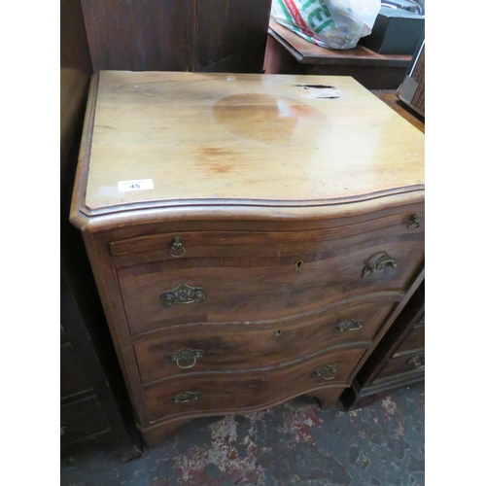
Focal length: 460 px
Depth-wise, of the polished wooden top at (240, 141) and the middle drawer at (257, 341), the nearer is the polished wooden top.
The camera sees the top drawer at (260, 240) at a depth of 76.6 centimetres.
In this image, the depth of the spot at pixel (68, 414) is roughly 103.7 centimetres.
